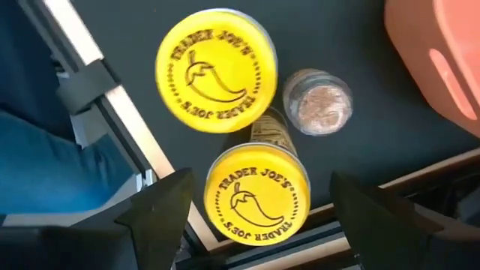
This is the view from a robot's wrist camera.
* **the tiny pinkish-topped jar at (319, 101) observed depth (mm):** 141
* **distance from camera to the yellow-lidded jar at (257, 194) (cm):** 11
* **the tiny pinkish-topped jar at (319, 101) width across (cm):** 4
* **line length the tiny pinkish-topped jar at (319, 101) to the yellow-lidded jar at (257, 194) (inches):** 3
